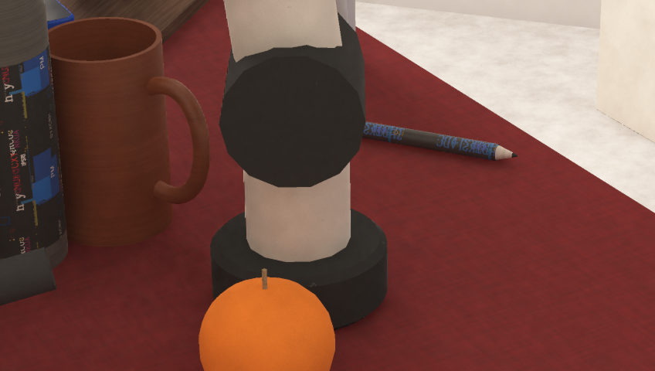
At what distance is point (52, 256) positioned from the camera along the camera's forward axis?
3.326 feet

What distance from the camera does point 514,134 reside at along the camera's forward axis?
1.17 m

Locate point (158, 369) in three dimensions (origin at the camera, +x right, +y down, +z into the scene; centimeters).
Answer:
(-8.6, 9.4, 91.9)

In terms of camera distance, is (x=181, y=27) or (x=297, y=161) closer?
(x=297, y=161)

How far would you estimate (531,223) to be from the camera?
1.05 m

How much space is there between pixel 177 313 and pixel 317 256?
85mm

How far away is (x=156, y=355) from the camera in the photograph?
0.93 meters

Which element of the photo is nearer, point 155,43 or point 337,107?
point 337,107

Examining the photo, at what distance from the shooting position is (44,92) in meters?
0.98

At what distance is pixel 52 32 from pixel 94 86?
0.06 metres

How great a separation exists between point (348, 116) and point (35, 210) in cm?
20.4

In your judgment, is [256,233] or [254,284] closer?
[254,284]

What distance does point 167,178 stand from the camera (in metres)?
1.05

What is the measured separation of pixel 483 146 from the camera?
1.13 m

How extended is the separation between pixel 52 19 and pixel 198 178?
349 millimetres

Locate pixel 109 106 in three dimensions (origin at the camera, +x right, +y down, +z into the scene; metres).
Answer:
(-0.122, -0.044, 1.001)

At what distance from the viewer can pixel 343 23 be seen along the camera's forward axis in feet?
3.12

